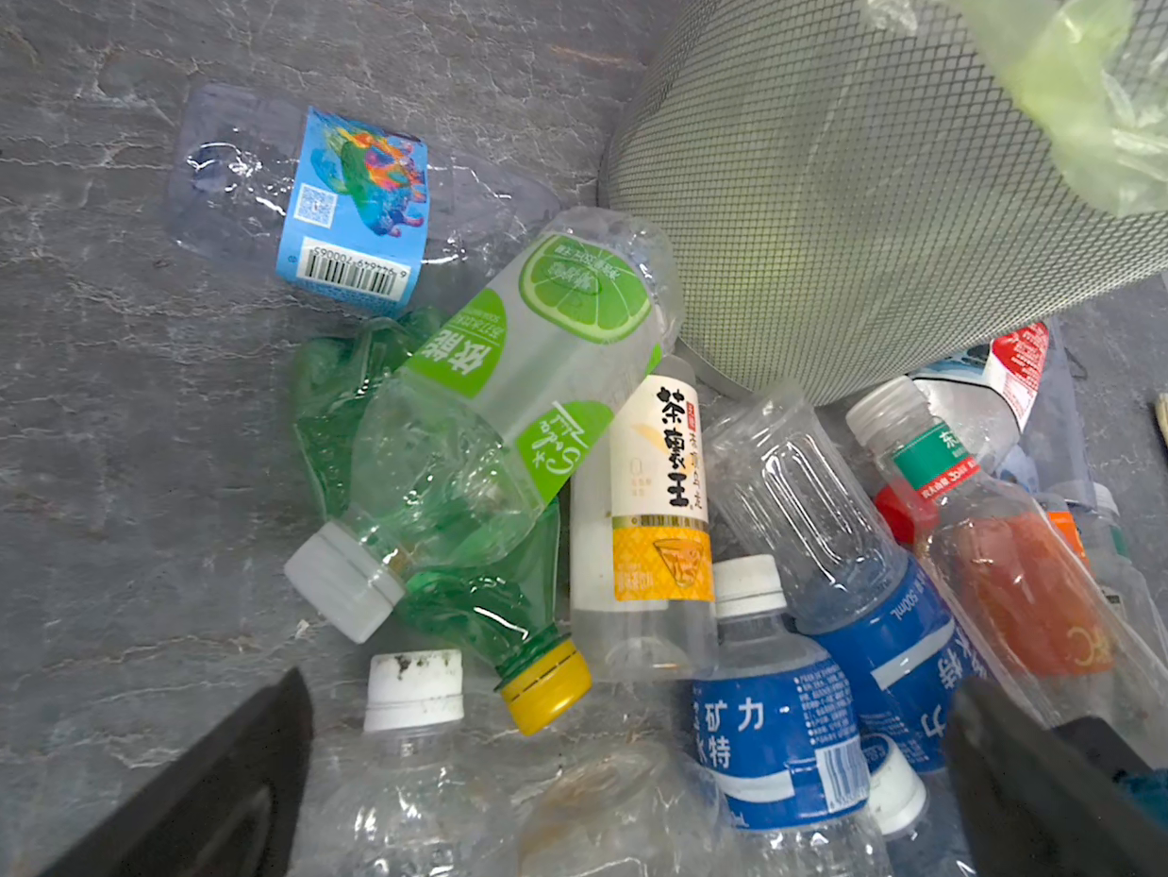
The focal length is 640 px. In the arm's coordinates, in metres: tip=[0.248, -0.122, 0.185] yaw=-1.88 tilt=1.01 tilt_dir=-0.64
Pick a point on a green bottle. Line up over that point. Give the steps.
Green bottle: at (467, 588)
Where the gripper would land: (411, 718)
Offset right in the image ≈ 0.014 m
Offset up in the image ≈ 0.037 m
Image right, in the arm's axes = (cos(yaw), sin(yaw)) = (cos(-1.88), sin(-1.88)) = (-0.304, -0.953)
Image up, in the arm's axes = (-sin(yaw), cos(yaw)) = (0.953, -0.304)
Move = offset right × image right + offset up × image up = 0.014 × (-0.304, -0.953) + 0.037 × (0.953, -0.304) = (0.031, -0.025) m
Target = tip + move = (0.248, -0.122) + (0.031, -0.025) = (0.279, -0.147) m
Distance to move = √(0.031² + (-0.025)²) = 0.040 m
Lined up before the move (within 0.02 m)? 0.040 ≥ 0.02, so no
